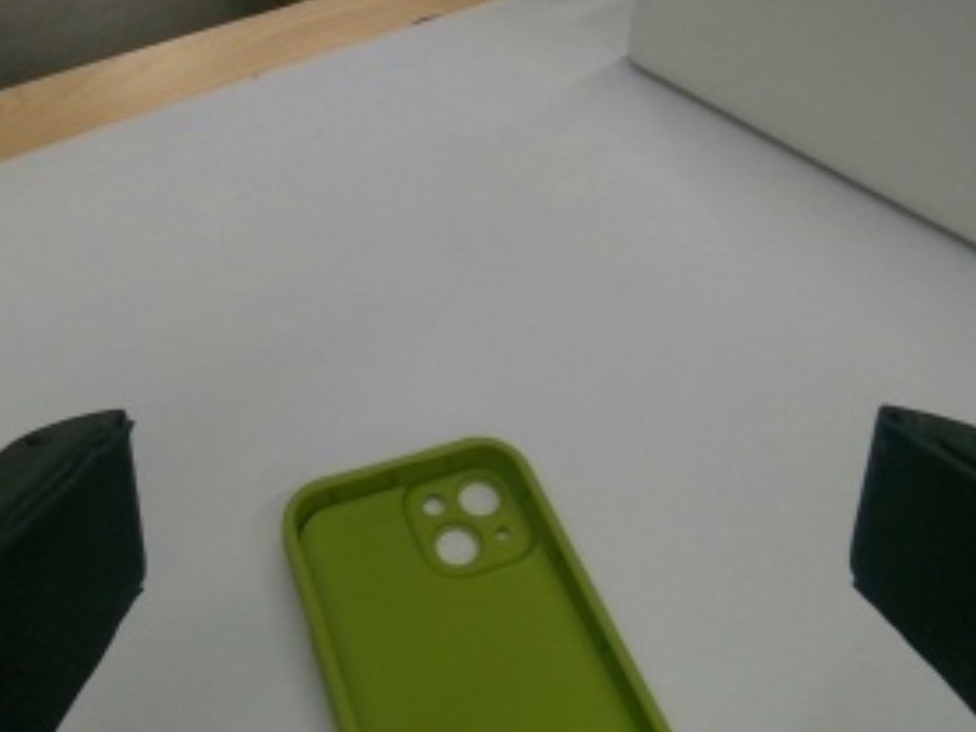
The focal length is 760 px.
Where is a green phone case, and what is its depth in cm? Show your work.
Position in the image: (494, 716)
Endpoints: (332, 705), (604, 614)
Span in the image = √((604 − 332)² + (705 − 614)²) = 287 px
Physical span ≈ 7.6 cm
Depth = focal length × physical span / span in the image = 760 × 7.6 / 287 = 20.1 cm
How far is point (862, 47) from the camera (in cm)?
31.8
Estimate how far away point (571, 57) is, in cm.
41.9
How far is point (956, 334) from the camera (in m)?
0.296
